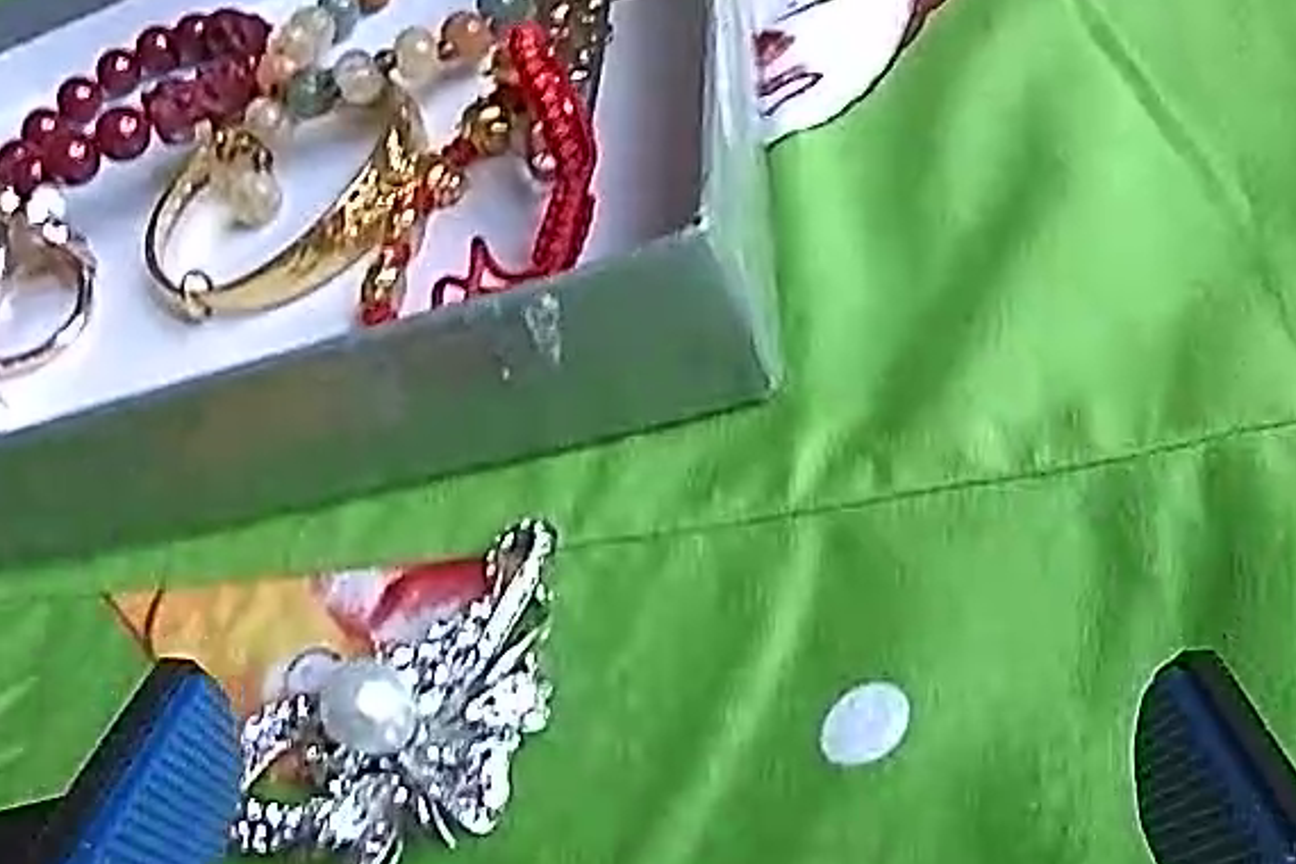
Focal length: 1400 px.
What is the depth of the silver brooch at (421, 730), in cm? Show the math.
Real size ≈ 2.5 cm
Edge pixels: (367, 656), (491, 828)
Size in the image = √((491 − 367)² + (828 − 656)²) = 212 px
Distance from the camera = focal length × real size ÷ size in the image = 1400 × 2.5 ÷ 212 = 16.5 cm
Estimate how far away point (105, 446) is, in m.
0.191
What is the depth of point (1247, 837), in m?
0.087
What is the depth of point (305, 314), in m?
0.233
